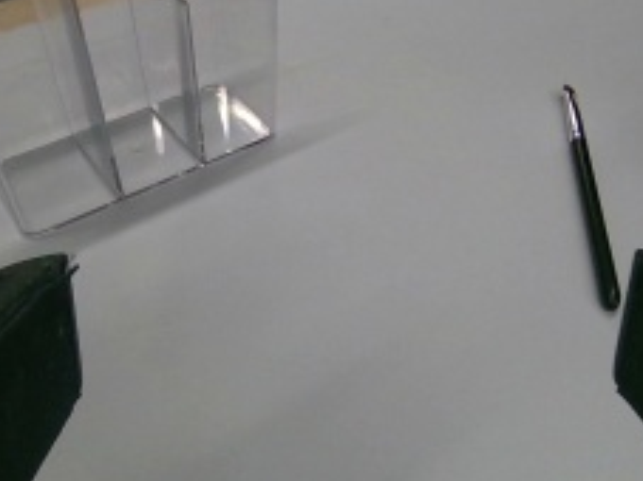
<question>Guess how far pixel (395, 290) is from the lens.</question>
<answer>24.2 cm</answer>
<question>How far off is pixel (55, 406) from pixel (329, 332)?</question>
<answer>14.8 cm</answer>
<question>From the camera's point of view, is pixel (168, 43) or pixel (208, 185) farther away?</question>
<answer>Pixel (208, 185)</answer>
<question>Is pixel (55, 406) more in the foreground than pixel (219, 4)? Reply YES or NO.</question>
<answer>YES</answer>
